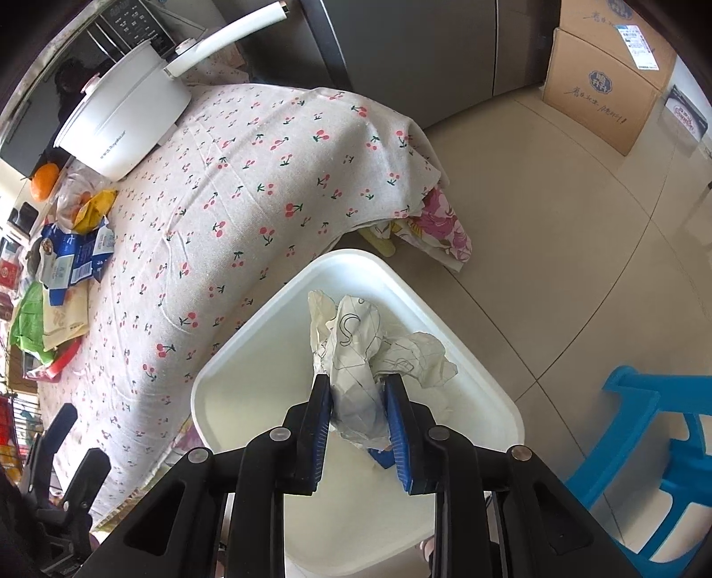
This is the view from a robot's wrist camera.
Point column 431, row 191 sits 29.1 cm from the camera.
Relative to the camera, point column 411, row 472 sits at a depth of 6.4 cm.
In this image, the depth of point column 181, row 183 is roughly 22.9 cm.
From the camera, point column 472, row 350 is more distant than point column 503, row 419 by 25.6 cm.
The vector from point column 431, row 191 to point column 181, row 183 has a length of 28.3 cm.
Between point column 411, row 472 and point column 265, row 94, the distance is 37.1 cm.
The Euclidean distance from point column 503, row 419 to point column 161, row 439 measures 31.8 cm.
